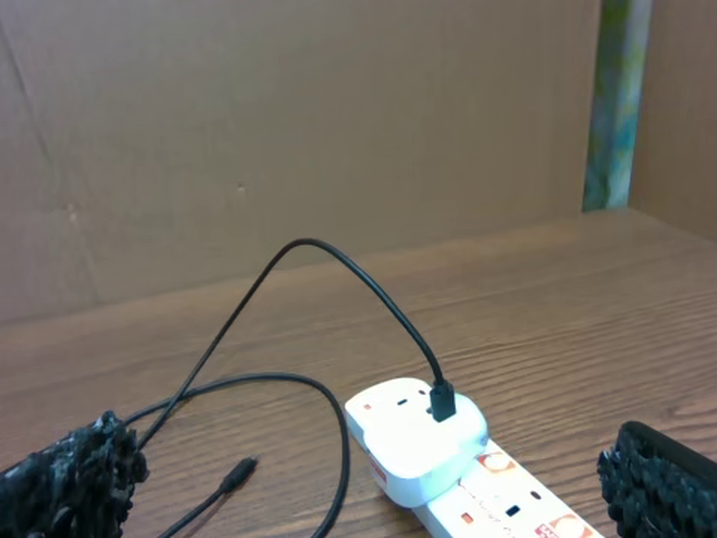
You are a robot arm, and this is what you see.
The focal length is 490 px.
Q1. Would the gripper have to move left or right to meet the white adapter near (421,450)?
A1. For the white adapter near (421,450), it's right.

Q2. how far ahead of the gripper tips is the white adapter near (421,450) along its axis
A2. 5.0 inches in the pointing direction.

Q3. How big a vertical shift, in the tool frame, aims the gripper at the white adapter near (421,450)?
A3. Around 5.1 inches down, I think.

